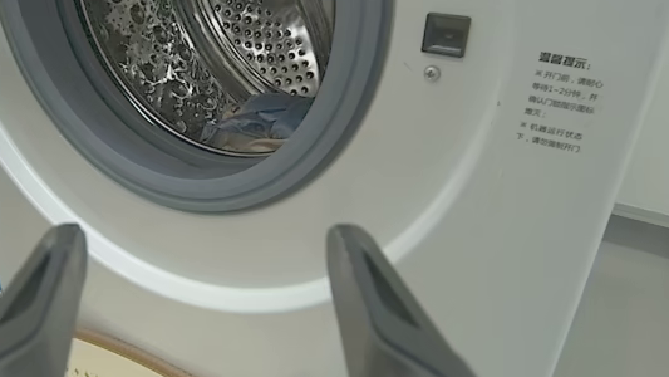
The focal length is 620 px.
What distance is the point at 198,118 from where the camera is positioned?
0.645 m

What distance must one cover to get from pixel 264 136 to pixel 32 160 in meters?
0.219

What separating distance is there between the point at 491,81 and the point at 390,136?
0.219ft

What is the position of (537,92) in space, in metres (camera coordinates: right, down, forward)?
(0.097, -0.046, 0.337)

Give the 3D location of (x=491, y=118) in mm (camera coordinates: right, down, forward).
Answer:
(79, -36, 351)

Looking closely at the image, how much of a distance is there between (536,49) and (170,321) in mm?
351

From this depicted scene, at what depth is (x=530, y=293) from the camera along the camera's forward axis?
0.380m

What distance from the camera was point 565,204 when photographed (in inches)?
13.91

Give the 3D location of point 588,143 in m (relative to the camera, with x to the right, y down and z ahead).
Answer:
(0.120, -0.021, 0.338)

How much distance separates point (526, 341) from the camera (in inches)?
15.49

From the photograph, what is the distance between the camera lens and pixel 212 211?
47.3 centimetres

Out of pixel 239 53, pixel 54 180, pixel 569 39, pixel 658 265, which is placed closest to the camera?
pixel 569 39

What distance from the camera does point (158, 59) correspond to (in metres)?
0.737

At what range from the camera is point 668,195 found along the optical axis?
39.58 inches

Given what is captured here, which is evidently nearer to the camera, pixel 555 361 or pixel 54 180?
pixel 555 361

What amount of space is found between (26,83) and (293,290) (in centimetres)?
28.8

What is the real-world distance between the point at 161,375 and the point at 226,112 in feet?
0.924

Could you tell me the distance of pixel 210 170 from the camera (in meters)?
0.491

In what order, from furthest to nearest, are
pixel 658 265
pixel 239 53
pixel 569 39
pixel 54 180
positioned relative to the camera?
pixel 658 265, pixel 239 53, pixel 54 180, pixel 569 39

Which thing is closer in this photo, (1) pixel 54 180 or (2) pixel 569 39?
(2) pixel 569 39

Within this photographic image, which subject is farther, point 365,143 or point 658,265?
point 658,265

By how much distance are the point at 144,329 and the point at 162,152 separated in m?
0.165

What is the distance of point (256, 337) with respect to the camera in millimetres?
483
